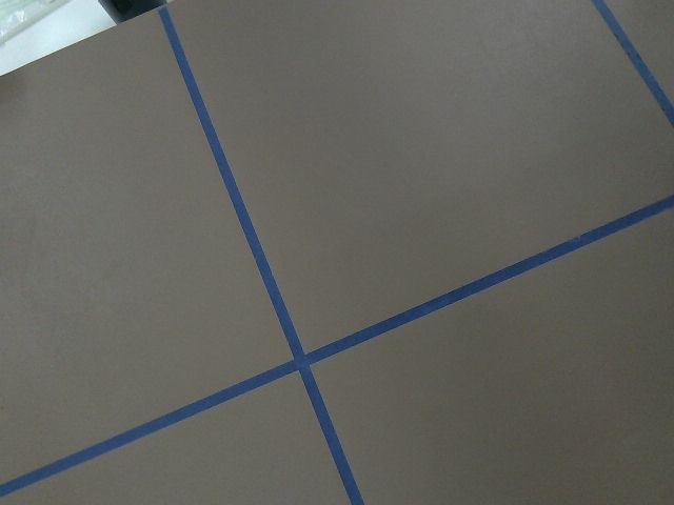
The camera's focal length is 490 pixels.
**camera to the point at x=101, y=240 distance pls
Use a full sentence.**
In this image, the depth of the point at x=101, y=240 is roughly 0.467 m.

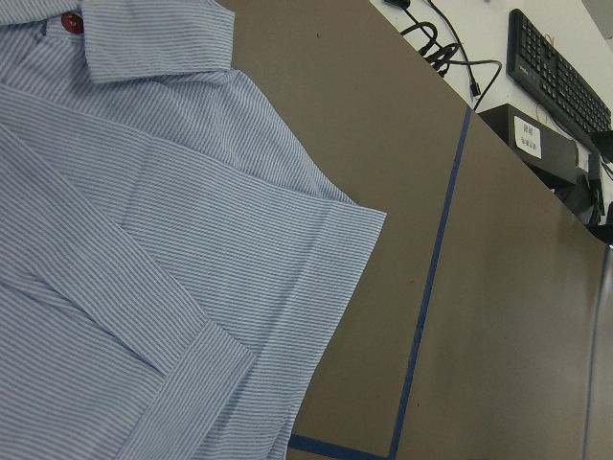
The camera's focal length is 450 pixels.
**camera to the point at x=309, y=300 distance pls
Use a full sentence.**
In this image, the depth of the point at x=309, y=300 is roughly 0.338 m.

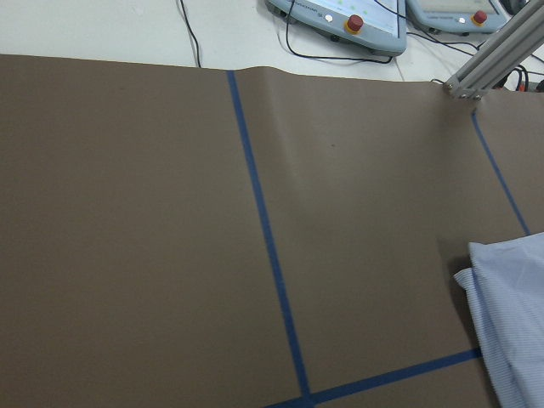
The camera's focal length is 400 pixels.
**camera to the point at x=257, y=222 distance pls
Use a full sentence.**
In this image, the depth of the point at x=257, y=222 is roughly 0.438 m.

